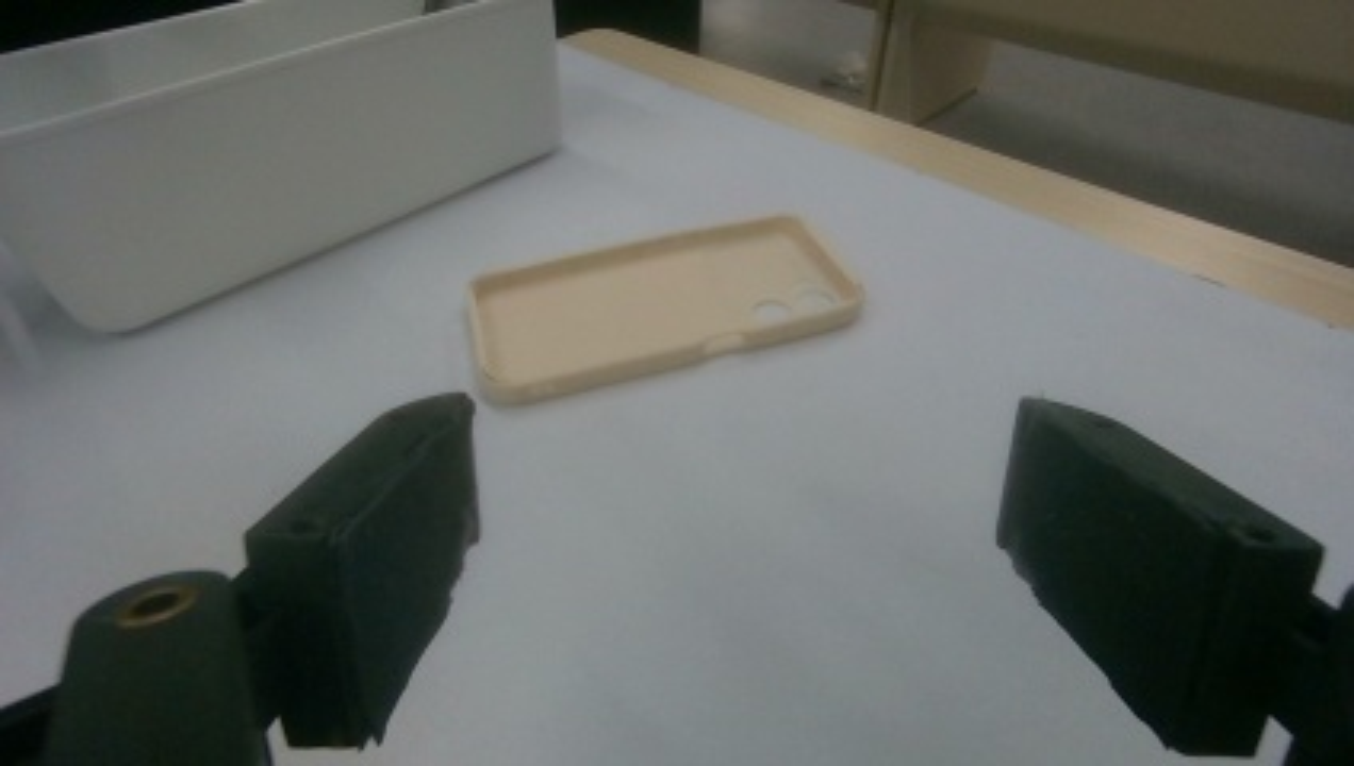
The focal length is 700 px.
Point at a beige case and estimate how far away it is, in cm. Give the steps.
Location: (598, 317)
Opposite edges: (476, 344), (841, 265)
Size in pixels = √((841 - 476)² + (344 - 265)²) = 373 px
Physical size ≈ 16.8 cm
Distance = focal length · physical size / size in pixels = 700 · 16.8 / 373 = 31.5 cm
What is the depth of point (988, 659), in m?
0.195
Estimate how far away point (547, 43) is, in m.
0.372
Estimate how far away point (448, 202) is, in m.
0.380
